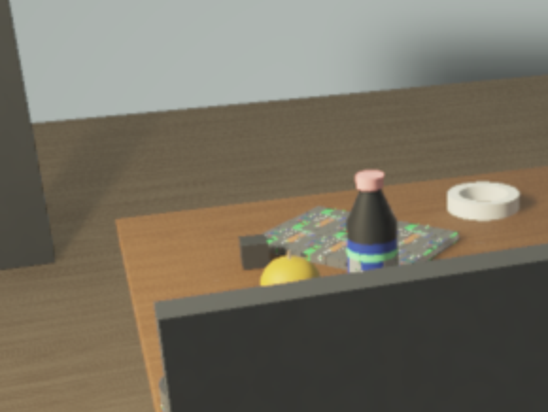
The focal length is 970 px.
Camera distance of the spot at 503,197? No need to be exact. Don't use digits. Five feet.
Can you tell how far the spot at 322,261 is from the camera? No need to be exact. Don't use digits. Four feet.
How far away does the spot at 112,401 sit from the point where this was shot? No need to be exact. Don't use digits. Eight feet.
If you stretched a string from the spot at 265,212 straight to the spot at 458,206, how long would it be? No need to be exact. Don't use digits. One foot.
